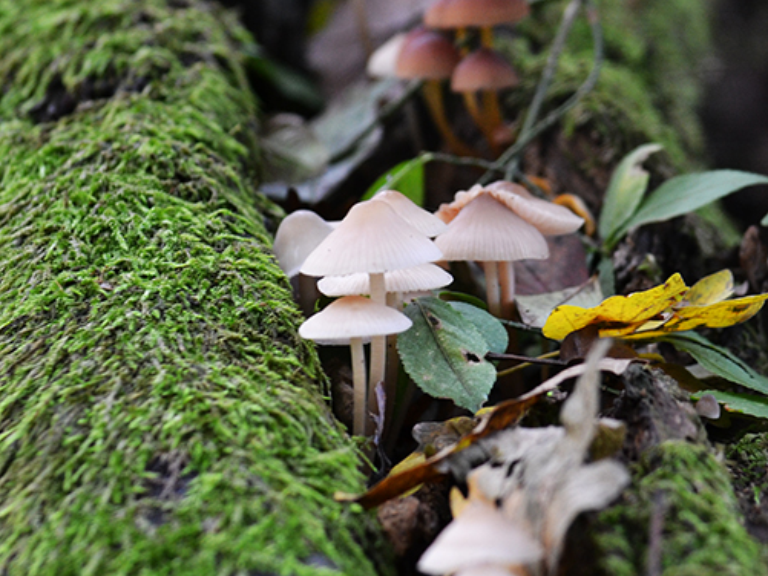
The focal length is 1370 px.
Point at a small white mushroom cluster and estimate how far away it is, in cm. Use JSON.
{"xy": [406, 264], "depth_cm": 30.2}
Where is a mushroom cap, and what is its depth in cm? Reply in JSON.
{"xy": [518, 206], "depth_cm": 34.3}
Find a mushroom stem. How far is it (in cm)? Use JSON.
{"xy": [376, 353], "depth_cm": 32.6}
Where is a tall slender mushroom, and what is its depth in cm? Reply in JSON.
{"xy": [373, 256], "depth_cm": 30.2}
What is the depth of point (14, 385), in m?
0.307
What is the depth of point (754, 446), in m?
0.316
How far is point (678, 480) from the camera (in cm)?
28.0
